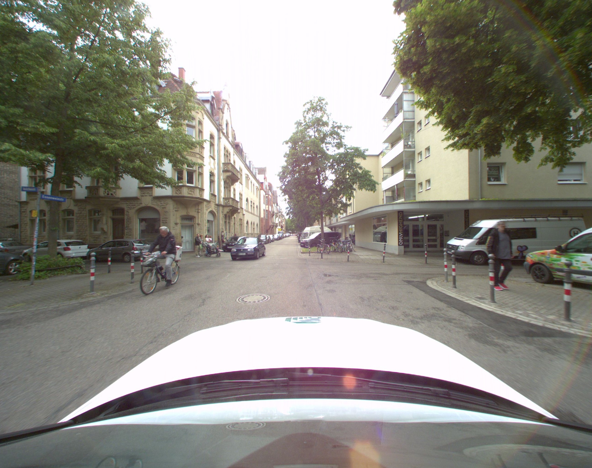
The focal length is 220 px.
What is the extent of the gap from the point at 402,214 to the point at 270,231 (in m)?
53.6

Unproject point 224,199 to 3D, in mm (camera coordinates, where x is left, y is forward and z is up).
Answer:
(8038, 23498, 3470)

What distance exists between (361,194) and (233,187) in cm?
1719

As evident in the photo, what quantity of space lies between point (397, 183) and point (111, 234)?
2653cm

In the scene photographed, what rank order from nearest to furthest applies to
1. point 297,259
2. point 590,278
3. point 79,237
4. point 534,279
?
point 590,278, point 534,279, point 297,259, point 79,237

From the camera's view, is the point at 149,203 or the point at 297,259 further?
the point at 149,203

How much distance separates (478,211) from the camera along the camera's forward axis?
1450cm

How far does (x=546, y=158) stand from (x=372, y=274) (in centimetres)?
1060

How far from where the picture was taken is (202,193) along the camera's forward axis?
62.7ft

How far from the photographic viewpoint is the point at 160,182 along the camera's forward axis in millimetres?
10014

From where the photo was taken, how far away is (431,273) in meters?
8.14

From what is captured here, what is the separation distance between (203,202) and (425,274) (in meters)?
17.6

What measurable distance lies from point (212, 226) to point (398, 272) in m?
18.7

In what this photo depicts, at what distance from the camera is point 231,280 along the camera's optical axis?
23.1ft

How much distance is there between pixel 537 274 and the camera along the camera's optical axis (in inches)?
268

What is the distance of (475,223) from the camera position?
12.4 meters

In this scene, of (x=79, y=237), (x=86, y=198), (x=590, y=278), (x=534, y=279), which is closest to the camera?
(x=590, y=278)

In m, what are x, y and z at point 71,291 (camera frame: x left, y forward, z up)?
(6.08, 5.88, -1.54)

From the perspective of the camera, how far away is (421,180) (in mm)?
19873

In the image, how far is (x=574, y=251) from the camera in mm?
5842

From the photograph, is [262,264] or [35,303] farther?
[262,264]

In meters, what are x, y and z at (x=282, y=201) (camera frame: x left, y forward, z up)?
(3.44, 43.62, 6.09)

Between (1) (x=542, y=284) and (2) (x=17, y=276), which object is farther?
(2) (x=17, y=276)
